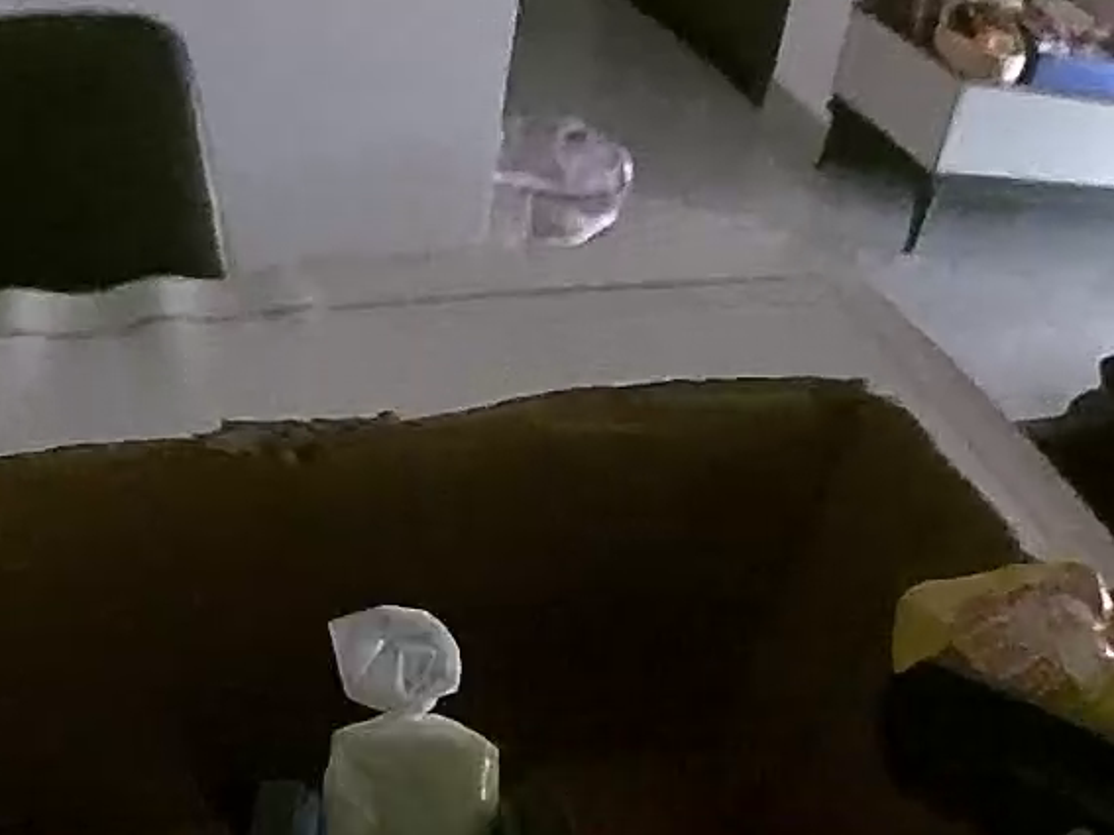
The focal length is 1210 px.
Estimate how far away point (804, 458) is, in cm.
28.0
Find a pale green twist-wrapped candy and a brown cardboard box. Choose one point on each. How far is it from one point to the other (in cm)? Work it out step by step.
Pale green twist-wrapped candy: pixel (405, 780), depth ≈ 11.9 cm
Brown cardboard box: pixel (668, 576), depth ≈ 29.4 cm
Difference across the image ≈ 6.6 cm
Depth difference = 29.4 − 11.9 = 17.5 cm
Distance = √(difference across the image² + depth difference²) = √(6.6² + 17.5²) = 18.7 cm
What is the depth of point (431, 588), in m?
0.27
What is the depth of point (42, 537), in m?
0.23
